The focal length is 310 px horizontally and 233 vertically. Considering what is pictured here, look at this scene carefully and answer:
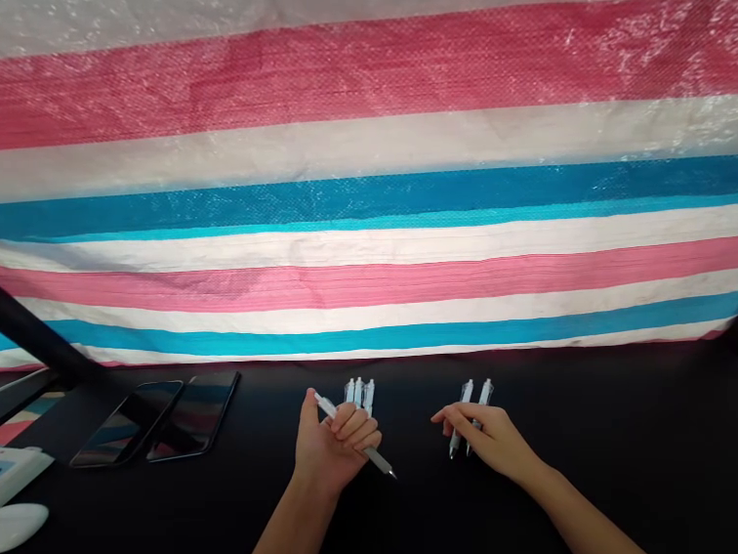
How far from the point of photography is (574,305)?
39.4cm

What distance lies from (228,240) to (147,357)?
0.363 metres

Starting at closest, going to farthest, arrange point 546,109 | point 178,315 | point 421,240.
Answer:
point 546,109, point 421,240, point 178,315

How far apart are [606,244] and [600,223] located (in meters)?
0.039

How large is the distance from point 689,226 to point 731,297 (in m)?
0.258

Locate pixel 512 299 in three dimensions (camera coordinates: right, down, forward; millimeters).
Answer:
(189, 40, 385)

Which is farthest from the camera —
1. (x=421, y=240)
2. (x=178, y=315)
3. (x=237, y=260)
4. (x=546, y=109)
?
(x=178, y=315)

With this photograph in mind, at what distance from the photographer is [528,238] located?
1.044 ft

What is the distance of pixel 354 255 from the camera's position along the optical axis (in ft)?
1.160

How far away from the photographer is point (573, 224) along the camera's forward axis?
30.6 cm

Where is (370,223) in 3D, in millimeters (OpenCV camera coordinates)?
(3, -73, 322)

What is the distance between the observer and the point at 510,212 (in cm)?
29.7

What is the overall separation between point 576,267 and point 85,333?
0.745m

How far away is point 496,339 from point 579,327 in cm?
12.9

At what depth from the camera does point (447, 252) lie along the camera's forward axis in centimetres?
33.5

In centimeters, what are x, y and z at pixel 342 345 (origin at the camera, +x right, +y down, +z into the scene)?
(-4.0, 14.0, 47.6)

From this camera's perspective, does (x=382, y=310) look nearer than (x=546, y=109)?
No

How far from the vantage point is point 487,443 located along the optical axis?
0.294m

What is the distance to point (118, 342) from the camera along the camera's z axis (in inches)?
21.20

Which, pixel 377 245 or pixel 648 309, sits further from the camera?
pixel 648 309

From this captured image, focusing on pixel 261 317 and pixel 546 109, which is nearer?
pixel 546 109

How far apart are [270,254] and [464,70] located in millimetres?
289

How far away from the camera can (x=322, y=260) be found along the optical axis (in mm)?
365
